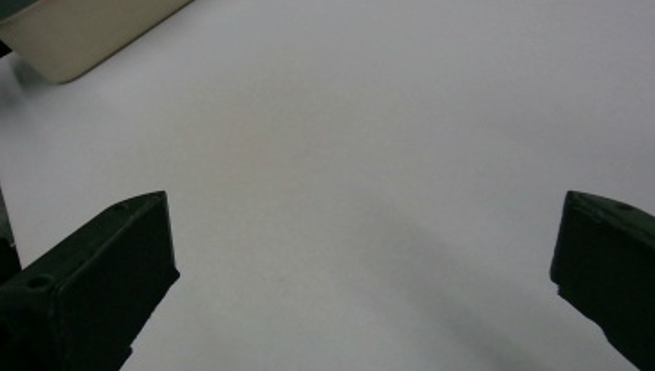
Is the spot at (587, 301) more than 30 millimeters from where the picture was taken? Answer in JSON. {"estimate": true}
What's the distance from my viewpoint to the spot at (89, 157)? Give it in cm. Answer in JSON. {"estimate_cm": 29}
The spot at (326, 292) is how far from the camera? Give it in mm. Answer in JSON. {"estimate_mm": 172}
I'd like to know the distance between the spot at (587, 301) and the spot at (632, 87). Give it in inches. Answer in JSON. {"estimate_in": 6}
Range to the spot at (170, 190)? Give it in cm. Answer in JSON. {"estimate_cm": 24}
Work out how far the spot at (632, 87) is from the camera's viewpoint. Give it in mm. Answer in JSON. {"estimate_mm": 189}
